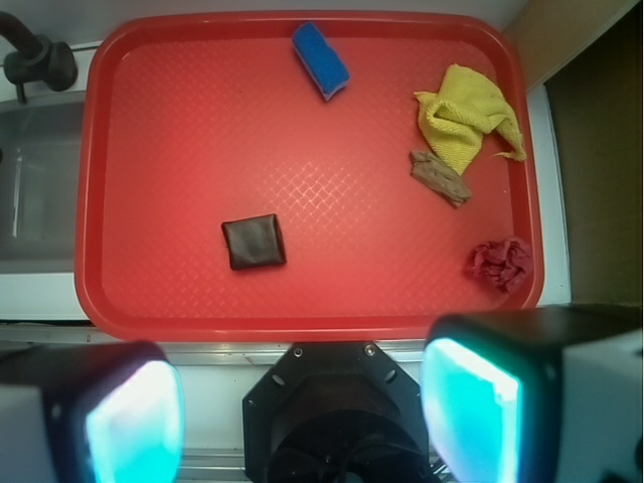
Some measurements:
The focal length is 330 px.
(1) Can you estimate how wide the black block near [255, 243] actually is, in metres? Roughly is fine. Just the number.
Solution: 0.05
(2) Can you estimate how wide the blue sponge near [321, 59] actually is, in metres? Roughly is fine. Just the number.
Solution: 0.03
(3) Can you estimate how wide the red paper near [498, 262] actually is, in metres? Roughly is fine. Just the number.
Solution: 0.05
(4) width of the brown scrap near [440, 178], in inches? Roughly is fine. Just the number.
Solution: 1
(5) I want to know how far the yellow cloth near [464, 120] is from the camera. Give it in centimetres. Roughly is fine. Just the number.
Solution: 27
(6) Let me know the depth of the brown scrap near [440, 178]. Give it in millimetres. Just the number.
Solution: 290
